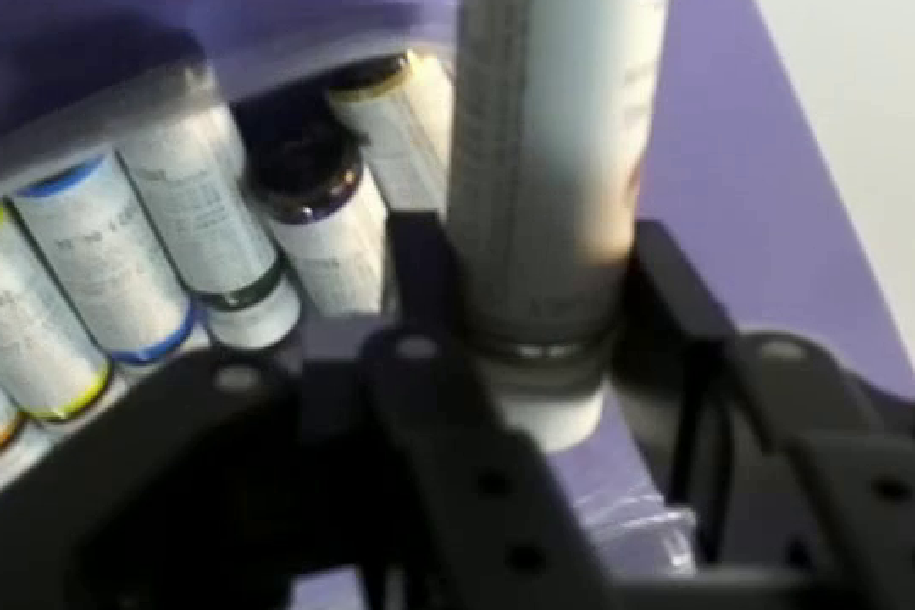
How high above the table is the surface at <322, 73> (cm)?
~1.5 cm

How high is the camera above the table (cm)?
~22.0 cm

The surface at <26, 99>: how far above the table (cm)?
~0.0 cm

